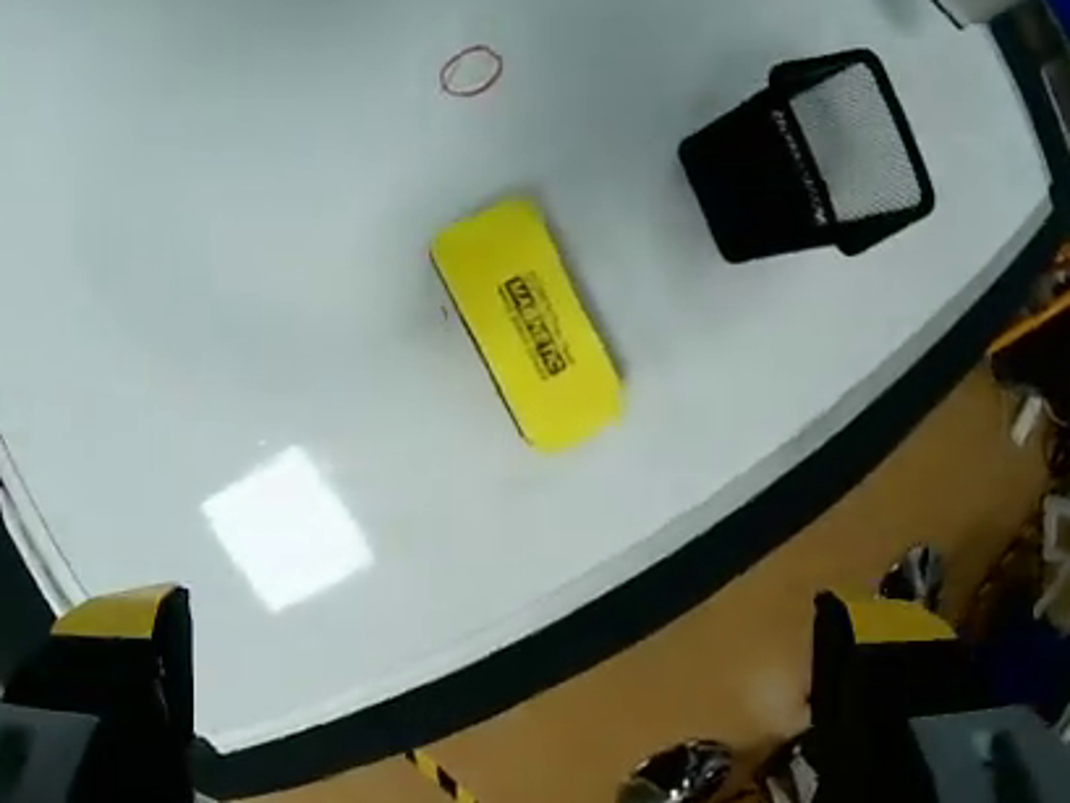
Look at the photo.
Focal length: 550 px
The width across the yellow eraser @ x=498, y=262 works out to 4.9 centimeters.
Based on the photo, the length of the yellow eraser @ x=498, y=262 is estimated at 11.0 centimeters.
